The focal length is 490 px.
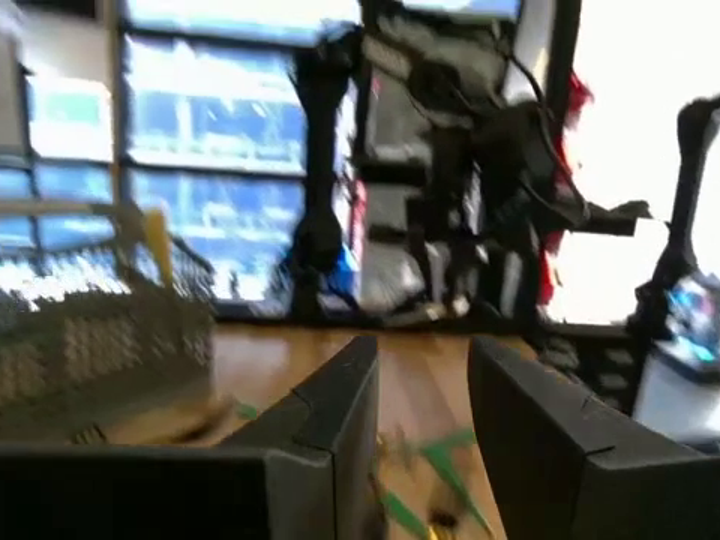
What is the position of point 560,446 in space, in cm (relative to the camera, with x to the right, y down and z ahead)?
(2.6, 2.3, 6.2)

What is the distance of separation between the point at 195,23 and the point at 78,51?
29.21 inches

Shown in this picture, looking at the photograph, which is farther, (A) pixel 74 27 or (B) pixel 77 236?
(A) pixel 74 27

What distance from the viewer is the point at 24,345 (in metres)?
0.402

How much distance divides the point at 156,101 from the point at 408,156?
2.502 metres

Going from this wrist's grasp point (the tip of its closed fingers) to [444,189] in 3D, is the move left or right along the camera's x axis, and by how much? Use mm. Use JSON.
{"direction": "right", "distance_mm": 74}

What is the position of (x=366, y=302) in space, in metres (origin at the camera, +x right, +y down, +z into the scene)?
(0.012, 0.054, 0.818)

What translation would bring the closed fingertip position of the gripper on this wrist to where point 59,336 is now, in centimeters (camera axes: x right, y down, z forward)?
(-27.2, 3.7, 31.4)

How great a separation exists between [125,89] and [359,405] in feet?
11.391

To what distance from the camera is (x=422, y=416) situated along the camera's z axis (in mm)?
522

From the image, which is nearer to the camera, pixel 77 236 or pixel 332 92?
pixel 77 236

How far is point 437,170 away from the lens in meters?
0.521

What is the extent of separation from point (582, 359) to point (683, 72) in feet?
6.918

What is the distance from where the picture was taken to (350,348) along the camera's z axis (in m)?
0.092

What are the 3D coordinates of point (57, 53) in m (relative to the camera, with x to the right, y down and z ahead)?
(-1.792, -1.286, 2.943)

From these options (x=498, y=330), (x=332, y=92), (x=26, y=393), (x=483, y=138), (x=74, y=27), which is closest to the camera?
(x=26, y=393)

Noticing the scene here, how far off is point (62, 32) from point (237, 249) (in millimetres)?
1608

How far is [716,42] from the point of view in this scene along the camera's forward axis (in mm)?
2148

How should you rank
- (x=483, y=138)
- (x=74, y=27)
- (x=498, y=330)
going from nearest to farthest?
(x=483, y=138) → (x=498, y=330) → (x=74, y=27)

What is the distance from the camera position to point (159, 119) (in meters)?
3.050

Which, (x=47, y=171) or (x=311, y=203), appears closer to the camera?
(x=311, y=203)

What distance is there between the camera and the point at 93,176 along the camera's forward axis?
312.7cm

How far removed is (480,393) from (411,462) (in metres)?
0.383

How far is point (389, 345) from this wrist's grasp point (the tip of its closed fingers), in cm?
61.9

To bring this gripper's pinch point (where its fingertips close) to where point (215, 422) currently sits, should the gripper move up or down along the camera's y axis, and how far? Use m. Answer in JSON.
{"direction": "down", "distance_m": 0.133}

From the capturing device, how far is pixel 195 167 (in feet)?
10.195

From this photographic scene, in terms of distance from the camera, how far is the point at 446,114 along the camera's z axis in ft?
1.701
